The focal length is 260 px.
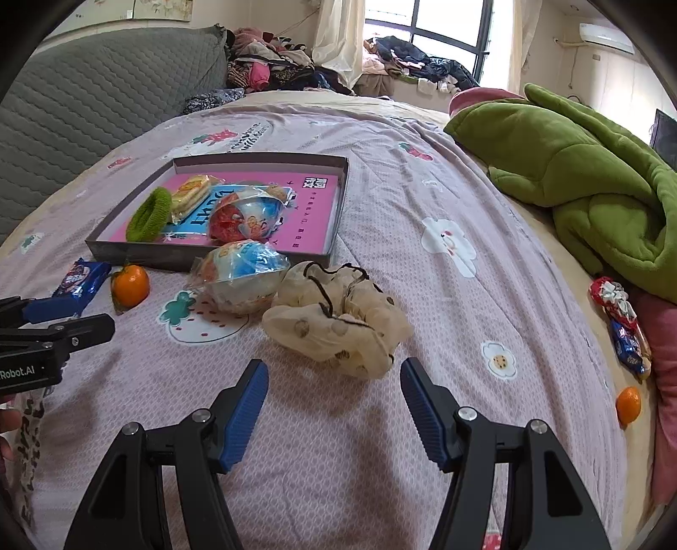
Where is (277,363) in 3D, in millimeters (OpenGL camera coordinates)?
(-37, -43, -161)

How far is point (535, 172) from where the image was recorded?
36.9 centimetres

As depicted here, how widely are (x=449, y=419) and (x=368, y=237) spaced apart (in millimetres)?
212

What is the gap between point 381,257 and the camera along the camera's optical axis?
0.790 ft

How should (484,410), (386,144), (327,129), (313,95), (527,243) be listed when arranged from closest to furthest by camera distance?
(484,410) < (527,243) < (386,144) < (327,129) < (313,95)

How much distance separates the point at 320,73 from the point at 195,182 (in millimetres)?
1892

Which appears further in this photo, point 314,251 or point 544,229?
point 544,229

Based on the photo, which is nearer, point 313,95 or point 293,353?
point 293,353

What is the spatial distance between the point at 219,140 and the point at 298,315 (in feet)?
1.767

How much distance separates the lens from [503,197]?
38.3cm

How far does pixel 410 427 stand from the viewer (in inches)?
5.27

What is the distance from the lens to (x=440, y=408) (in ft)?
0.260

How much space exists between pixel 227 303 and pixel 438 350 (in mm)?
147

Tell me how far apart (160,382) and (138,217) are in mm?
216

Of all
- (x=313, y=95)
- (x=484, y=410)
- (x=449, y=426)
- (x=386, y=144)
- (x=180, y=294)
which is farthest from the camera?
(x=313, y=95)

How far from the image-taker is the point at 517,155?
407mm

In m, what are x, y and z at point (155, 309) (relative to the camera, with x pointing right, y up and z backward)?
(-0.148, -0.011, -0.176)

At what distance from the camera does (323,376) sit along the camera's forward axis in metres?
0.159

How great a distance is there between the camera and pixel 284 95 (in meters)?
1.059

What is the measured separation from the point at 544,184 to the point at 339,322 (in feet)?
1.735

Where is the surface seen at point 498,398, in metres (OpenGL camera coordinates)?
(0.112, -0.071, -0.144)

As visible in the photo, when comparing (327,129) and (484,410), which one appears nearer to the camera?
(484,410)

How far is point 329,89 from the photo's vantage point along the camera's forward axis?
1.426 m
